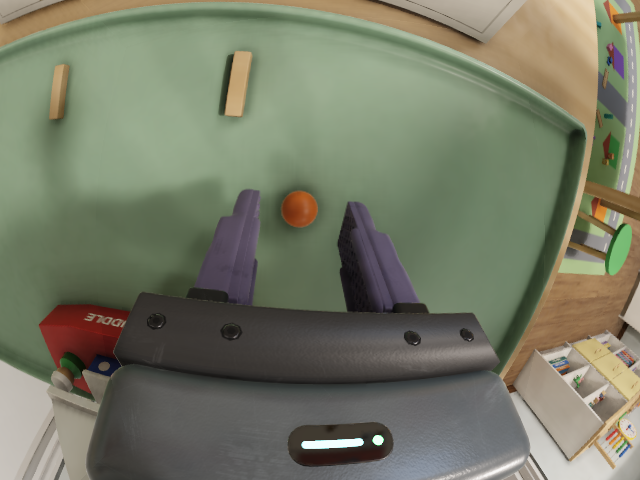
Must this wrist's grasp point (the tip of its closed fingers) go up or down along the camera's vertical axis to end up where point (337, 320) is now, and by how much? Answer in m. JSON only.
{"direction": "down", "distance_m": 0.031}

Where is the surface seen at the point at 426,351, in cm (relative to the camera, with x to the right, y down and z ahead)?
(2.6, 2.7, 6.3)

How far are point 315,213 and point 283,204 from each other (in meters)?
0.02

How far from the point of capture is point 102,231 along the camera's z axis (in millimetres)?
167

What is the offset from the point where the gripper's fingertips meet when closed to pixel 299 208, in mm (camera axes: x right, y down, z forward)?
(-1, -6, 8)

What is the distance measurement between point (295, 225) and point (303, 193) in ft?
0.06

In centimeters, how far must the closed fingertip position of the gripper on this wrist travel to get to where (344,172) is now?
4.6

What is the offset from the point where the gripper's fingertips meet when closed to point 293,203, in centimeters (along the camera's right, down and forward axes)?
(-0.5, -0.9, 0.9)

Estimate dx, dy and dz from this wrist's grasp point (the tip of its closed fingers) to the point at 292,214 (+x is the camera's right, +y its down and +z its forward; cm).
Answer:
(-0.5, -0.3, 1.0)

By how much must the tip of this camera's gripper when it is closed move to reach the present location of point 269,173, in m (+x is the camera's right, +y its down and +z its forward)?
(-0.021, -0.029, 0.018)

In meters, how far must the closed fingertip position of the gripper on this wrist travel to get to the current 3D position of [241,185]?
0.05

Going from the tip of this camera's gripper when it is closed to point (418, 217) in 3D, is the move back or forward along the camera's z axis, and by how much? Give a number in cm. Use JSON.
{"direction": "forward", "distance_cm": 4.1}

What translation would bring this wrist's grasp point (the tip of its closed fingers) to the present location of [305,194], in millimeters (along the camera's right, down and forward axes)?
(2, -15, 13)

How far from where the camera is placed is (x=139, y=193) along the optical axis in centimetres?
16.3

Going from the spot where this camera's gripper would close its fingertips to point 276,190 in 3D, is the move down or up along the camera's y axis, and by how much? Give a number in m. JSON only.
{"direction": "up", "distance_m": 0.019}

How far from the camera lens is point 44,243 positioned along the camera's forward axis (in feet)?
0.53

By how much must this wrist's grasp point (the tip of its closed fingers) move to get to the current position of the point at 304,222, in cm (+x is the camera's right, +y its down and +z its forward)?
(0.1, 0.2, 1.3)

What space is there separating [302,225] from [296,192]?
0.065 feet

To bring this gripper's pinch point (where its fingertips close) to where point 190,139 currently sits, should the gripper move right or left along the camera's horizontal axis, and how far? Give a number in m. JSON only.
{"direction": "left", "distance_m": 0.069}

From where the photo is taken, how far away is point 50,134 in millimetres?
134
